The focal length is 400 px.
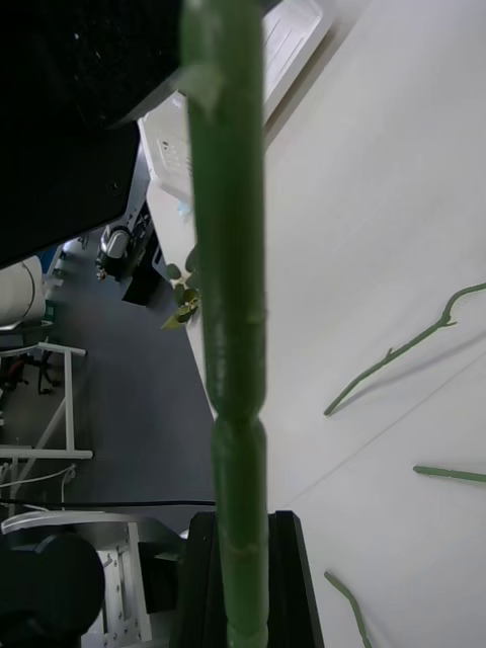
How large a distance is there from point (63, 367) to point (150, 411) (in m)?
1.705

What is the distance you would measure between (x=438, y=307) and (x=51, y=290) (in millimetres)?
5372

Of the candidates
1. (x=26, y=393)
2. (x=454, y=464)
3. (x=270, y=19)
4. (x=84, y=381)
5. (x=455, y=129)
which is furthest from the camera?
(x=26, y=393)

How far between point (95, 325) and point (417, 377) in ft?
11.019

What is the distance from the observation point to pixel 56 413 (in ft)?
10.946

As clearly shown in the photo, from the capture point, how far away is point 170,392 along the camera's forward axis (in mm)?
2170

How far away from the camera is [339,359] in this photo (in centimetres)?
44.3

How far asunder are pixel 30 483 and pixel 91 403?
1175 mm

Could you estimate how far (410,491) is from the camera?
1.150 feet

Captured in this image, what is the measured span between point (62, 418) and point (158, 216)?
2.890 meters

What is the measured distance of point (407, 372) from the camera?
378 millimetres

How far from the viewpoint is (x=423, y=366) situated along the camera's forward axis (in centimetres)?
36.6

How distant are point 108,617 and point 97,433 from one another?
2.532 metres

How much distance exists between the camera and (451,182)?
1.258 feet

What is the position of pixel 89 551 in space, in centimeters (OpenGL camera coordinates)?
(-17.1, -26.1, -45.5)

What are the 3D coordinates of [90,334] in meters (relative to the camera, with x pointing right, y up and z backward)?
(-1.288, -0.080, -3.477)

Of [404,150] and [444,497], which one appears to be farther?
[404,150]

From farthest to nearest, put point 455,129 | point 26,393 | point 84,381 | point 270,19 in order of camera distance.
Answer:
point 26,393
point 84,381
point 270,19
point 455,129

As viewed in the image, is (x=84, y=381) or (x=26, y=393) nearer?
(x=84, y=381)

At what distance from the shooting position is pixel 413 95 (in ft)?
1.440

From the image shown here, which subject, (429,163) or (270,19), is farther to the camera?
(270,19)

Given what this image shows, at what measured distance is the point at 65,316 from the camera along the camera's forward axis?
14.161 feet

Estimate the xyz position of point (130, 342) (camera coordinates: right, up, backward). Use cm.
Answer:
(-74.2, -11.9, -274.4)
